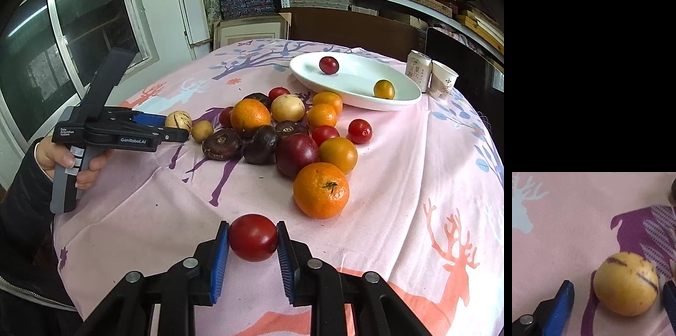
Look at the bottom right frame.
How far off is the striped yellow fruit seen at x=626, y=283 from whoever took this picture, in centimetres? About 9.5 cm.
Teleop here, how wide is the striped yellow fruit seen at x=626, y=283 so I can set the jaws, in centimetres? About 3.8 cm.
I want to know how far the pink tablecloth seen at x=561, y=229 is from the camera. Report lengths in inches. About 5.9 in.
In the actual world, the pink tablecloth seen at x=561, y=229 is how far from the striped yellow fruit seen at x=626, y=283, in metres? About 0.084 m.
